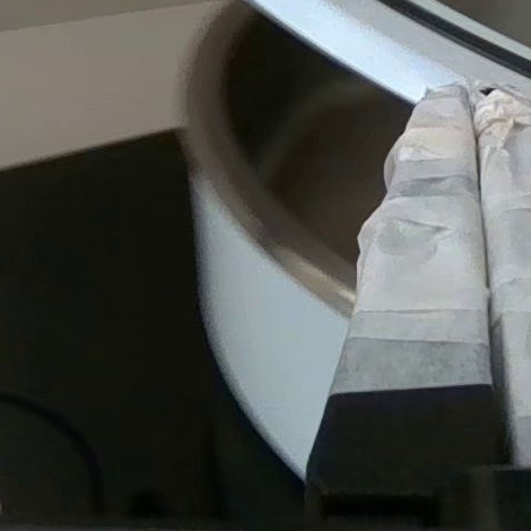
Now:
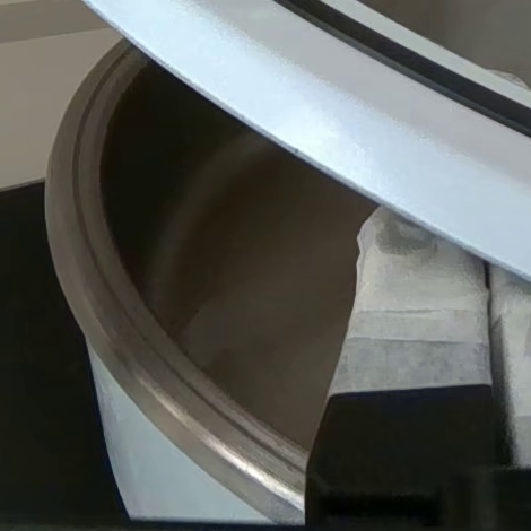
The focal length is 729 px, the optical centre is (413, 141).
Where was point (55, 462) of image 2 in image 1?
[174, 360]
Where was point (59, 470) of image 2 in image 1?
[178, 366]
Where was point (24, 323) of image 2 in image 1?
[132, 253]
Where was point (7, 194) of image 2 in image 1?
[102, 149]
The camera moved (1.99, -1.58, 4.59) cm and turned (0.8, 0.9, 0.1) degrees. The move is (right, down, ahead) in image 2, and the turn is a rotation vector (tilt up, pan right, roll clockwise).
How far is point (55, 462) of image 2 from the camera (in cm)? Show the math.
Match in image 1: (174, 360)
Lens distortion: small
Without the rotation = (174, 360) rotated by (-0.8, -0.9, -0.1) degrees = (161, 373)
Disparity in x = 161 - 55 = 106 px
Pixels from centre = 161 - 413 = -252 px
Depth = (focal length × move right - pixels from centre × move ahead) / disparity = (729 × 1.99 - (-252) × 4.59) / 106 = (1450.71 - (-1156.68)) / 106 = 2607.39 / 106 = 24.6 cm
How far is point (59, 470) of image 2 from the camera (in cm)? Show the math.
Match in image 1: (178, 366)
Lens distortion: small
Without the rotation = (178, 366) rotated by (-0.8, -0.9, -0.1) degrees = (165, 379)
Disparity in x = 165 - 59 = 106 px
Pixels from centre = 165 - 413 = -248 px
Depth = (focal length × move right - pixels from centre × move ahead) / disparity = (729 × 1.99 - (-248) × 4.59) / 106 = (1450.71 - (-1138.32)) / 106 = 2589.03 / 106 = 24.4 cm
